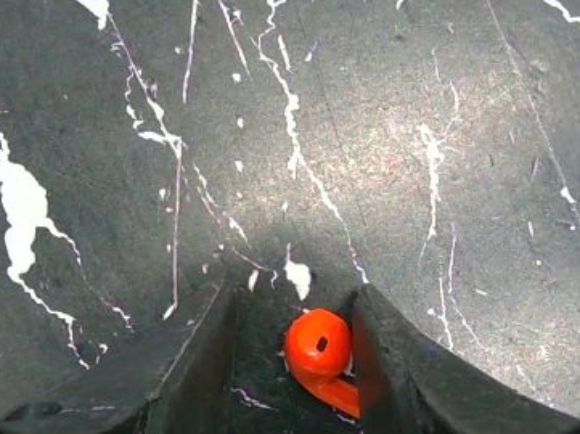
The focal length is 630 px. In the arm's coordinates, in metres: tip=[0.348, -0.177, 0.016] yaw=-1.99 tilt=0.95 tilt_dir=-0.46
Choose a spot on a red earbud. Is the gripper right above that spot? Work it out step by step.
Red earbud: pixel (315, 344)
Where the gripper would land: (291, 299)
Offset right in the picture ~ 0.005 m
Offset up in the picture ~ -0.009 m
Picture right, in the arm's axes = (cos(yaw), sin(yaw)) = (cos(-1.99), sin(-1.99)) = (-0.407, -0.913)
Picture up, in the arm's axes = (-sin(yaw), cos(yaw)) = (0.913, -0.407)
Move = offset right * picture right + offset up * picture up = 0.005 * (-0.407, -0.913) + (-0.009) * (0.913, -0.407) = (-0.010, -0.001) m
Target = tip + move = (0.348, -0.177) + (-0.010, -0.001) = (0.338, -0.178) m
Length of the move = sqrt((-0.010)**2 + (-0.001)**2) = 0.010 m
Lined up (within 0.02 m)? 0.010 < 0.02, so yes
